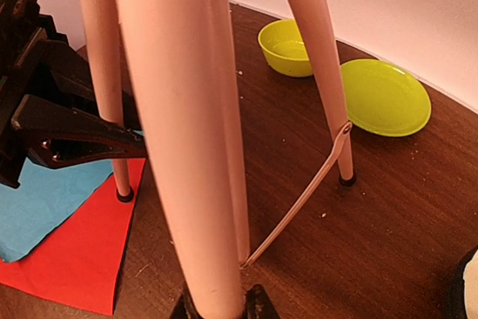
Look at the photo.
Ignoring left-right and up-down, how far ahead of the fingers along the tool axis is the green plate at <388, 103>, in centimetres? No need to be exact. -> It's 29 cm.
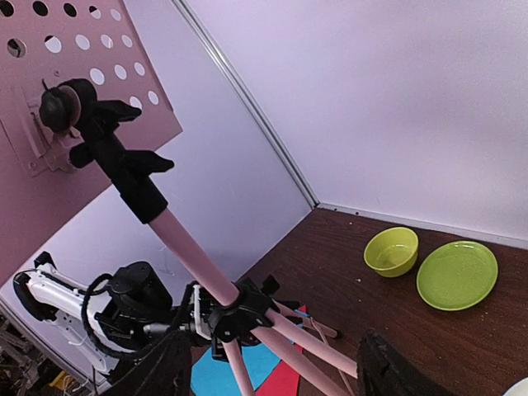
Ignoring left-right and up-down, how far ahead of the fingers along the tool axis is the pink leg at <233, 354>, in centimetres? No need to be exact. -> It's 9 cm.
